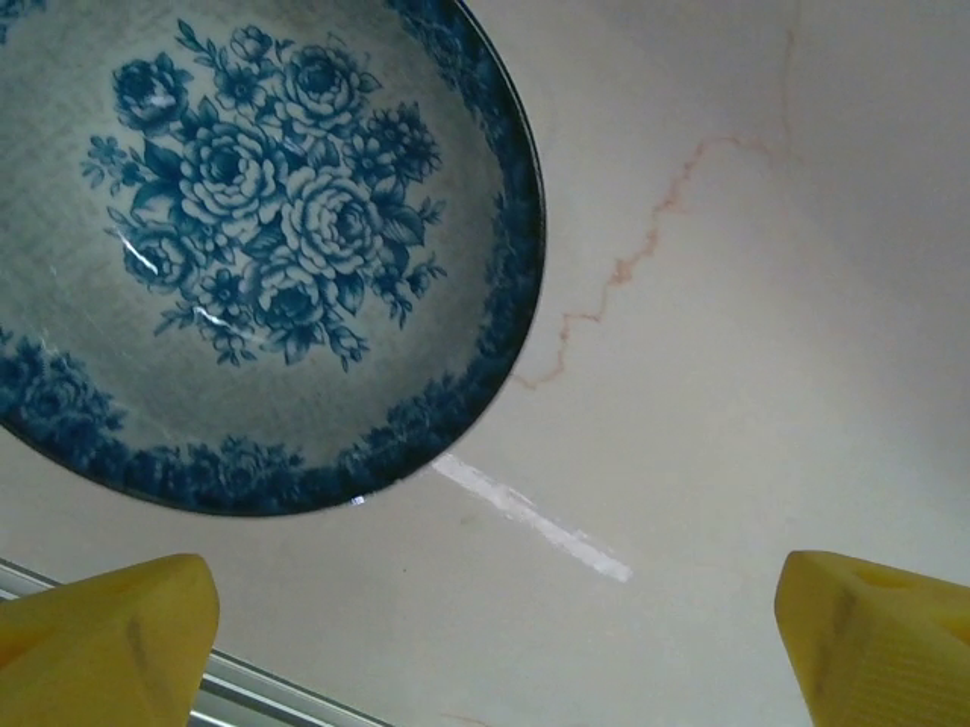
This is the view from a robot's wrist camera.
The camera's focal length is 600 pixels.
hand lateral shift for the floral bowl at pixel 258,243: Left 5.9 centimeters.
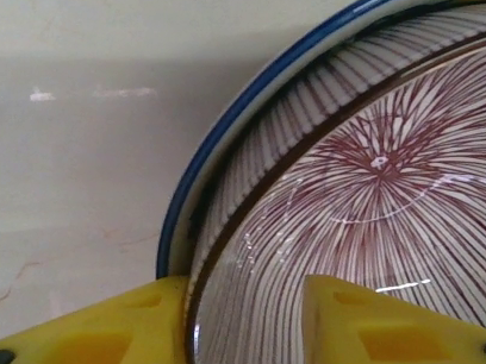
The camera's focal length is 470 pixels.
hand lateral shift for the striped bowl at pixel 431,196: Right 5.4 centimeters.
